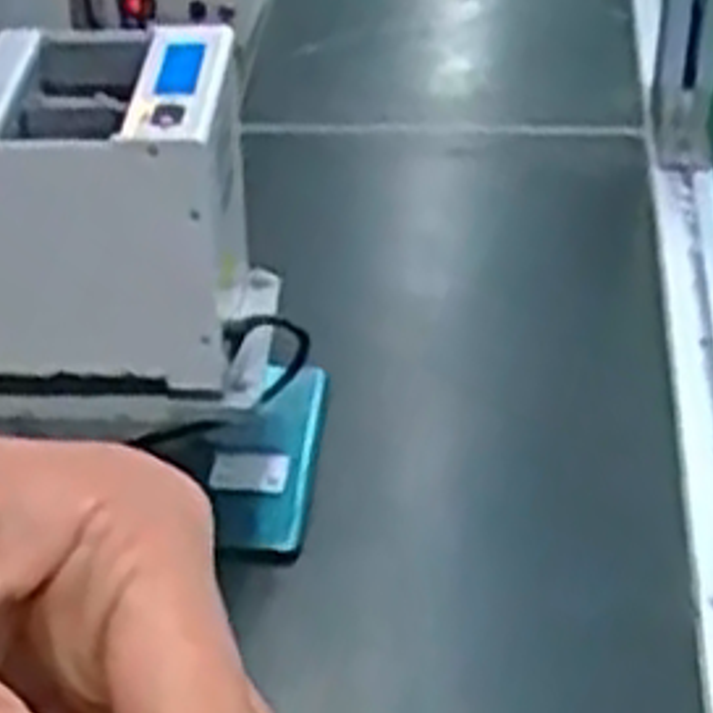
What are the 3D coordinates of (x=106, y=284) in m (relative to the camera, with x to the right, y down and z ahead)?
(-0.119, -0.034, 0.787)

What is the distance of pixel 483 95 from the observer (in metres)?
1.268

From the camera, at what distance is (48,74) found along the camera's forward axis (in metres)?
0.838

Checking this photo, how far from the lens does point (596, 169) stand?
1.157 meters

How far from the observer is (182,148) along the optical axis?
0.748 metres

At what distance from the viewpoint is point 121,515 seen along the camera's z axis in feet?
0.744

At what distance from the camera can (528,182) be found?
1.202 m

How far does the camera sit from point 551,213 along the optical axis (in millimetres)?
1198

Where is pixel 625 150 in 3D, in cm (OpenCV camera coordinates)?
(18.1, -13.9, 118.0)

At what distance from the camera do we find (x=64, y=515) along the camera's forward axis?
227 mm

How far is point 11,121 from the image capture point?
0.799 meters

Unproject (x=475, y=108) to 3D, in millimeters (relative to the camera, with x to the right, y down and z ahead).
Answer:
(85, -180, 1251)
